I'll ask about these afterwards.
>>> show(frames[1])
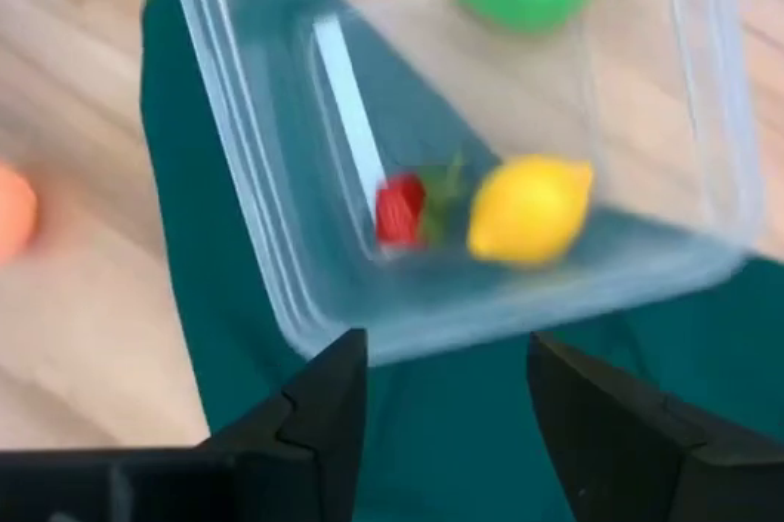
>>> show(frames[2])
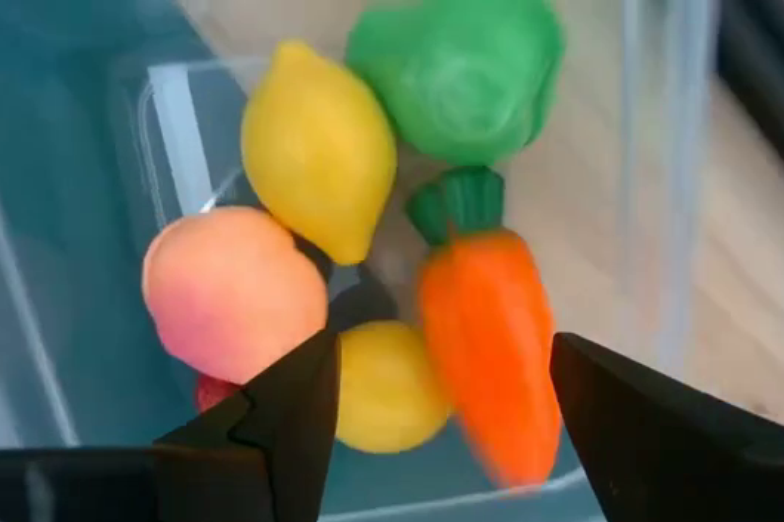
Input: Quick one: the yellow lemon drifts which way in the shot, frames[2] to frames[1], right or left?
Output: right
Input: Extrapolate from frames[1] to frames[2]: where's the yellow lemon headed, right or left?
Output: left
